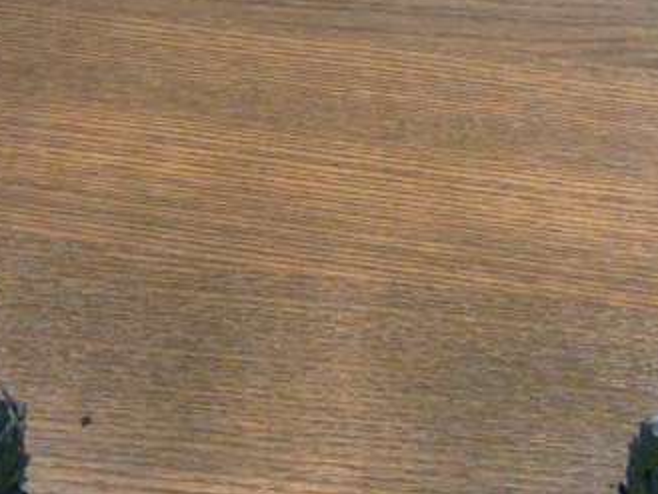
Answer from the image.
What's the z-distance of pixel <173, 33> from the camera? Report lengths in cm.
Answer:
24.6 centimeters
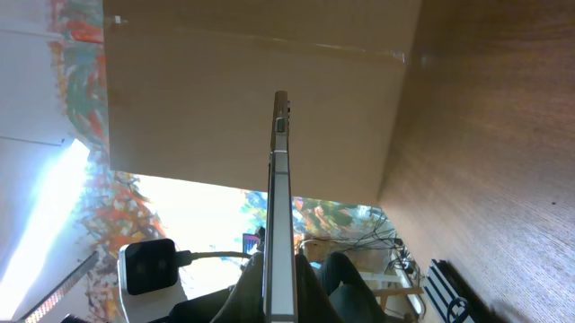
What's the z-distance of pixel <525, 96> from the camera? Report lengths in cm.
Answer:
35.1 centimeters
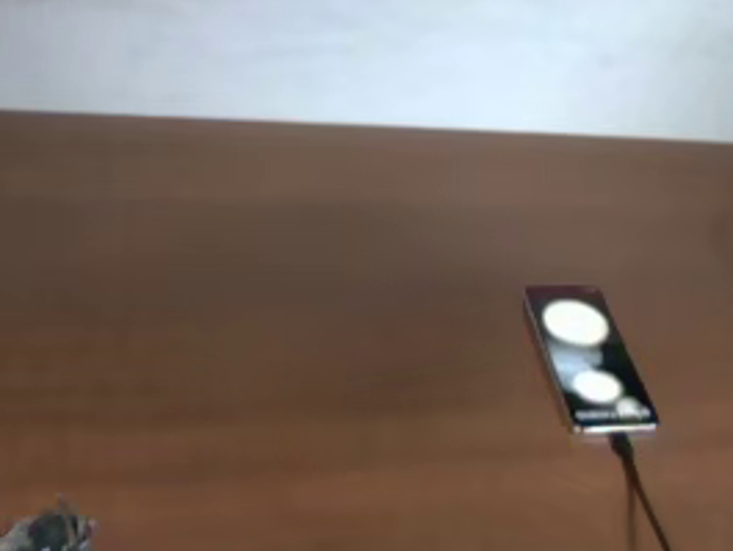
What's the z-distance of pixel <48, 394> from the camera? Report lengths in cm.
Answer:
64.7 centimeters
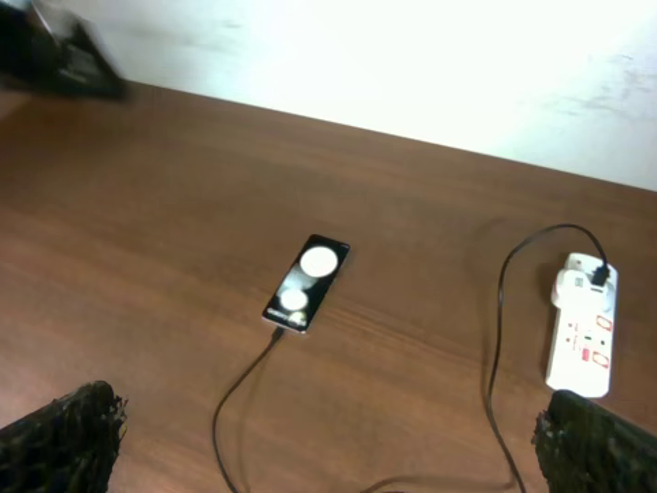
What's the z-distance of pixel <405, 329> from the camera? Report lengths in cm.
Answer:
60.5 centimeters
